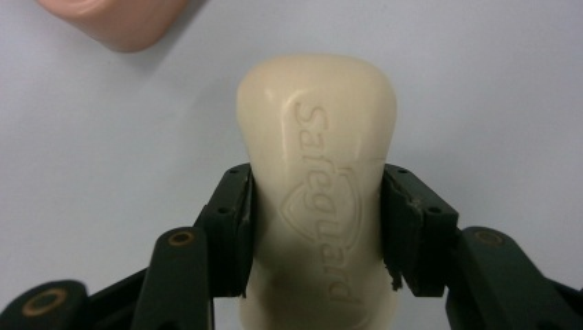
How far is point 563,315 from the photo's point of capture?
4.8 cm

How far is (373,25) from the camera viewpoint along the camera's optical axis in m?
0.135

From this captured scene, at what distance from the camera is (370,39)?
0.136 m

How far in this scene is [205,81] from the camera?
14.0 centimetres

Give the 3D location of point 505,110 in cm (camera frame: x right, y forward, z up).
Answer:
(9.8, 13.6, 2.5)

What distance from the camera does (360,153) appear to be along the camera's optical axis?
0.267 ft

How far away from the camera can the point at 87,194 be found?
0.147m

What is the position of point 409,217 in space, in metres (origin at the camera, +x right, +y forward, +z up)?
(0.029, 0.074, -0.013)

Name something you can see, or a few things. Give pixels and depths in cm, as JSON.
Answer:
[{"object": "pink dish", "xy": [117, 24], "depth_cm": 11.7}]

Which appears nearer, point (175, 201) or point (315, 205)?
point (315, 205)

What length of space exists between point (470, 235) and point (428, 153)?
0.078 metres

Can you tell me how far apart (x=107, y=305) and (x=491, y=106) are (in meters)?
0.160

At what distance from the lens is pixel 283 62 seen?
0.280ft

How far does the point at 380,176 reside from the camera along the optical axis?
0.288 feet

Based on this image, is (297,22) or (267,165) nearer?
(267,165)

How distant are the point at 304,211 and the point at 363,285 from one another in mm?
27

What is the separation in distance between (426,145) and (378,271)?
76 millimetres
